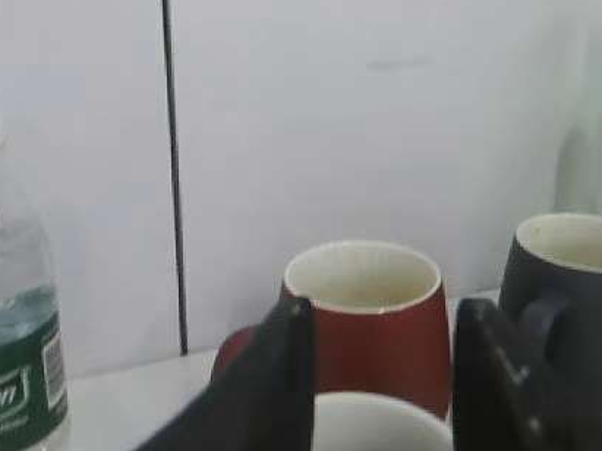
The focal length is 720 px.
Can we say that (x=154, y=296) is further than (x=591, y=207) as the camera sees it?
No

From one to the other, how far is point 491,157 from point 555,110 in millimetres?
59

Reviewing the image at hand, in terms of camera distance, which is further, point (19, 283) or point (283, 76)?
point (283, 76)

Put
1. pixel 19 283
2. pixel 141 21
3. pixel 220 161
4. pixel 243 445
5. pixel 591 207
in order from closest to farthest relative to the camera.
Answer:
pixel 243 445
pixel 19 283
pixel 141 21
pixel 220 161
pixel 591 207

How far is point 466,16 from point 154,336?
0.276 metres

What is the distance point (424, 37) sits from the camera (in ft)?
1.442

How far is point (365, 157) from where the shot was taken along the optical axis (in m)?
0.456

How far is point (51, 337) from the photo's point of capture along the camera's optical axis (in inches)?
13.52

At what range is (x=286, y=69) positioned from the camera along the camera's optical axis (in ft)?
1.370

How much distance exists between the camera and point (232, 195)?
0.435 meters

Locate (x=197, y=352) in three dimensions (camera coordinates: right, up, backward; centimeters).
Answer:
(-6.3, -7.7, -46.3)

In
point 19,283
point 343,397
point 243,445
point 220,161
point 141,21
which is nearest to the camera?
point 243,445

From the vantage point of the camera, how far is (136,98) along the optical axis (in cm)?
39.6

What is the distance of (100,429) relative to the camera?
0.395 meters

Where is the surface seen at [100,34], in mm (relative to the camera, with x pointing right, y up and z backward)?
(-103, 99, -378)

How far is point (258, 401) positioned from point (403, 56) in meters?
0.380

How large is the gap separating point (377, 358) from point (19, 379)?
0.504 ft

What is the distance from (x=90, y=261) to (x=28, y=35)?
12.7 centimetres

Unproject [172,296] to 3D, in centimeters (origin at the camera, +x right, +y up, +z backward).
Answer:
(-7.6, -4.1, -44.4)

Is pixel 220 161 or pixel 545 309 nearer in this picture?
pixel 545 309

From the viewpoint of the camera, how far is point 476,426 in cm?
10.1

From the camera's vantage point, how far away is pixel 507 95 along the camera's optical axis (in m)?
0.476

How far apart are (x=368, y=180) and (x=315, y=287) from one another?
0.109 meters
